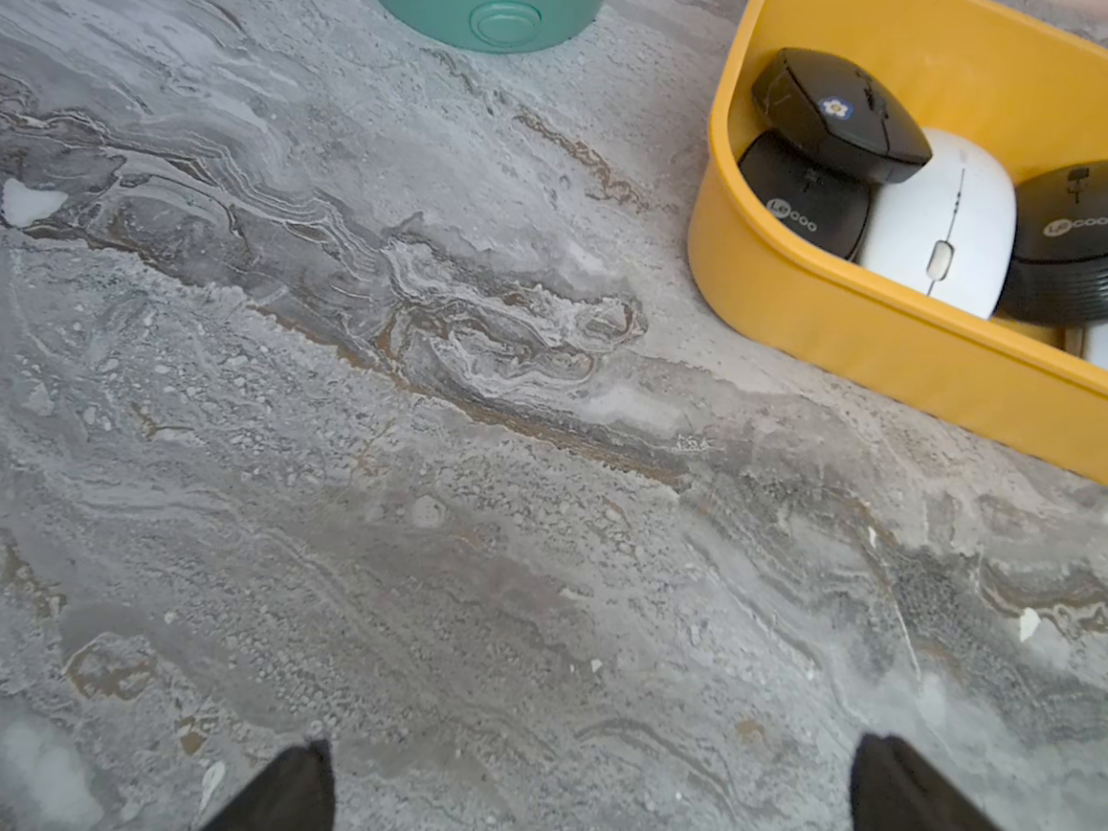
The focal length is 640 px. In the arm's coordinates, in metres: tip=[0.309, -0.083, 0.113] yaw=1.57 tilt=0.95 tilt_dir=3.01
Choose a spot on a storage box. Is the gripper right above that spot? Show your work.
Storage box: at (934, 369)
Where the gripper would land: (530, 754)
Gap right in the image ≈ 0.135 m
Gap up in the image ≈ 0.112 m
Image right, in the arm's axes = (cos(yaw), sin(yaw)) = (cos(1.57), sin(1.57)) = (0.001, 1.000)
Image up, in the arm's axes = (-sin(yaw), cos(yaw)) = (-1.000, 0.001)
Move = gap right × image right + gap up × image up = 0.135 × (0.001, 1.000) + 0.112 × (-1.000, 0.001) = (-0.112, 0.135) m
Target = tip + move = (0.309, -0.083) + (-0.112, 0.135) = (0.197, 0.052) m
Distance to move = √((-0.112)² + 0.135²) = 0.175 m
Lined up (within 0.02 m)? 0.175 ≥ 0.02, so no
